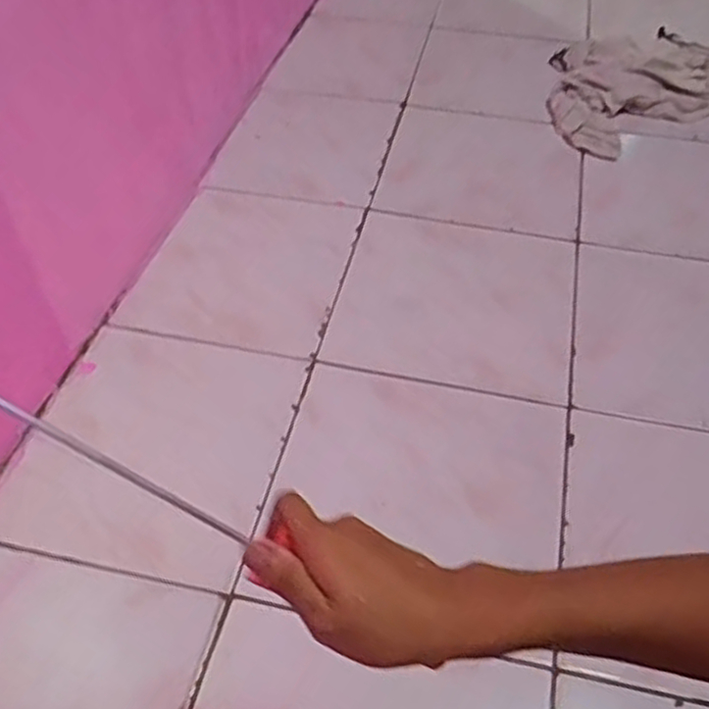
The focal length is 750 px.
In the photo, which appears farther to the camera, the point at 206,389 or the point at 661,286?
the point at 661,286

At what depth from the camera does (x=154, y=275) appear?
102.0cm

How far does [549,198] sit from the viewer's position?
112.4 cm

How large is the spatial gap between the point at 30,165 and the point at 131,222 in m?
0.27

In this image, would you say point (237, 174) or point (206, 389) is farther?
point (237, 174)

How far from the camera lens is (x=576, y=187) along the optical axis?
116.8 centimetres

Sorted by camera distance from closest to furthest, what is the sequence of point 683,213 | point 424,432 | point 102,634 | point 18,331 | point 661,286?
point 102,634 < point 18,331 < point 424,432 < point 661,286 < point 683,213

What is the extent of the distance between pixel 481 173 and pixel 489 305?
0.28 meters

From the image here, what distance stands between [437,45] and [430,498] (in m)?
0.98

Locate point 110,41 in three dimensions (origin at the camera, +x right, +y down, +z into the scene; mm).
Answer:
(-273, -349, 843)

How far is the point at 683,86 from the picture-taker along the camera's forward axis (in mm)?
1311

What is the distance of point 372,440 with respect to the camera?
832mm

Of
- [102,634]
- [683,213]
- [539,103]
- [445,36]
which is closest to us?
[102,634]

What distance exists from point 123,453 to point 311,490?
0.674ft

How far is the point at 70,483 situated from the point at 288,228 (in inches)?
18.38

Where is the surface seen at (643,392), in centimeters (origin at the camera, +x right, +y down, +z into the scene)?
(33.6, 4.5, 87.1)

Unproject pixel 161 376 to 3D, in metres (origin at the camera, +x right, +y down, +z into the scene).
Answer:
(-0.226, 0.025, 0.877)

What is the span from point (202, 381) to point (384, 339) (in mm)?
225

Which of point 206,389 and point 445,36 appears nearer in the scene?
point 206,389

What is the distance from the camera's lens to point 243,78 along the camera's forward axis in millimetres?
1301

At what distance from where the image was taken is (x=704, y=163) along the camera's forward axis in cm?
122.7

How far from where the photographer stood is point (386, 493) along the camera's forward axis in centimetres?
81.1

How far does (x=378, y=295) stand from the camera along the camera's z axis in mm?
981
